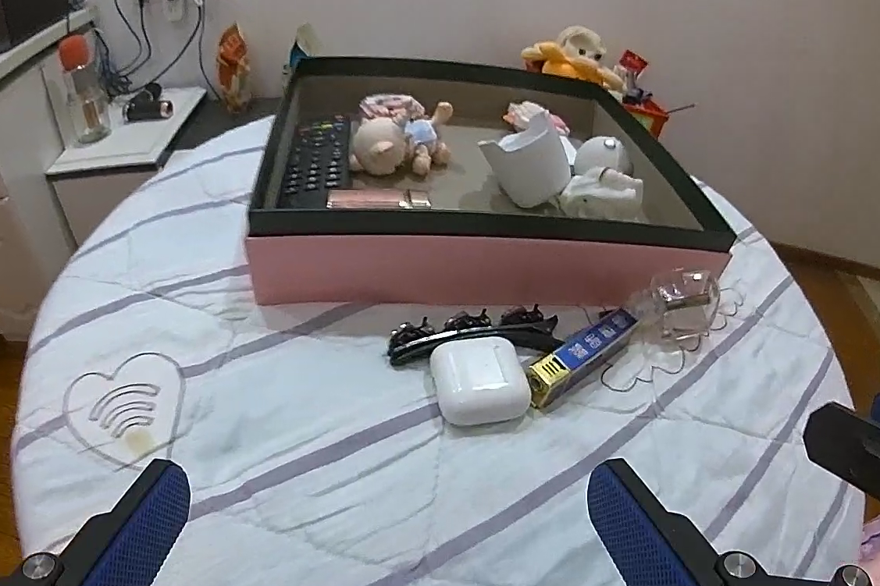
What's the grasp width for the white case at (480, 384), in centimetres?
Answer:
4 cm.
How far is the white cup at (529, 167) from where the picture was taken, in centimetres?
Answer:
29 cm.
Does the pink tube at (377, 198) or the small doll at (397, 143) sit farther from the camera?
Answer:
The small doll.
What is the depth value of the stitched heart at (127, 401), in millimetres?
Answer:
200 mm.
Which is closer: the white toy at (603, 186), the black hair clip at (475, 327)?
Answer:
The black hair clip.
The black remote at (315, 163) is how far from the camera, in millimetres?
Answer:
310 mm.
